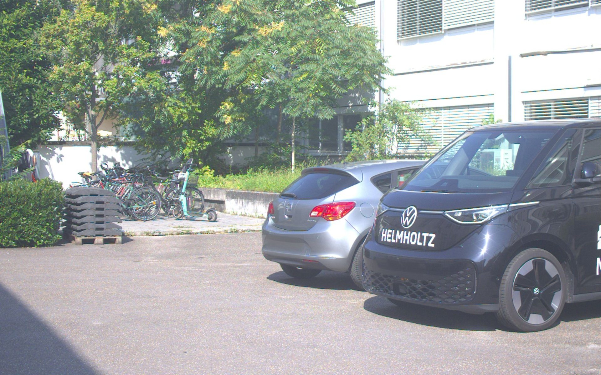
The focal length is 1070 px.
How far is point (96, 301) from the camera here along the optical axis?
36.6 feet

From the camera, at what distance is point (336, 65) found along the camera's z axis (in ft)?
82.0

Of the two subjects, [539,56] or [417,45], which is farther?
[417,45]

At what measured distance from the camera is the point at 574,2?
2518 centimetres

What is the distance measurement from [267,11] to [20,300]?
16.8 m

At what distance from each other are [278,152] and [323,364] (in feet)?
83.7

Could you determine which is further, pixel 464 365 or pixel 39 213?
pixel 39 213

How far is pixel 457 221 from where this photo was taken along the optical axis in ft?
31.1

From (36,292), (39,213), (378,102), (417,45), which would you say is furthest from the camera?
(417,45)

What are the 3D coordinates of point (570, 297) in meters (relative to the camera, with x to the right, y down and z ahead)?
(2.39, 1.00, 9.45)

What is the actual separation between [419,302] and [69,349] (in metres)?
3.29

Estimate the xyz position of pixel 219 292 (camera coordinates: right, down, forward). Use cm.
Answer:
(-88, 121, 1200)

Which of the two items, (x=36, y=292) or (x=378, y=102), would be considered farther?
(x=378, y=102)

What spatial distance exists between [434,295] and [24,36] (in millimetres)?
23142

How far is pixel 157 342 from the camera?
8794 mm

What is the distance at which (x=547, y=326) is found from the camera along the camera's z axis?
30.8 feet

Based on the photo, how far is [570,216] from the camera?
9460 millimetres

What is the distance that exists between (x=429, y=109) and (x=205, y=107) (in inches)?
229

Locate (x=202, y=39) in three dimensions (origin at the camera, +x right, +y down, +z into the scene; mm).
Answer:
(-2432, -3645, 27294)

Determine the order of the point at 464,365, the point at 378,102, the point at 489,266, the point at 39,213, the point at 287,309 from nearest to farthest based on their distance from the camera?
1. the point at 464,365
2. the point at 489,266
3. the point at 287,309
4. the point at 39,213
5. the point at 378,102

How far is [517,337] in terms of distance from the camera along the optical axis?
9315mm

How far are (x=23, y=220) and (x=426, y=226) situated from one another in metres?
9.72

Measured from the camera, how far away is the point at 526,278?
916cm
